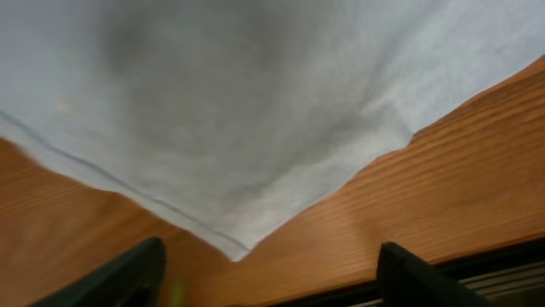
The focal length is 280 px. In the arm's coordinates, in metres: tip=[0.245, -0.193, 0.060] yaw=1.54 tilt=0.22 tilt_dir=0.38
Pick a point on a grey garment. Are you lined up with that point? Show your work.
Grey garment: at (213, 107)
Spot straight below the gripper: (260, 136)
Error right in the image ≈ -0.024 m
Error up in the image ≈ 0.018 m
Image right, in the arm's axes = (cos(yaw), sin(yaw)) = (cos(1.54), sin(1.54)) = (0.031, 1.000)
Image up, in the arm's axes = (-sin(yaw), cos(yaw)) = (-1.000, 0.031)
Move = error right × image right + error up × image up = -0.024 × (0.031, 1.000) + 0.018 × (-1.000, 0.031) = (-0.019, -0.023) m
Goal = tip + move = (0.245, -0.193) + (-0.019, -0.023) = (0.226, -0.216) m
Length of the move = √((-0.019)² + (-0.023)²) = 0.030 m
Lined up (within 0.02 m)? 0.030 ≥ 0.02, so no
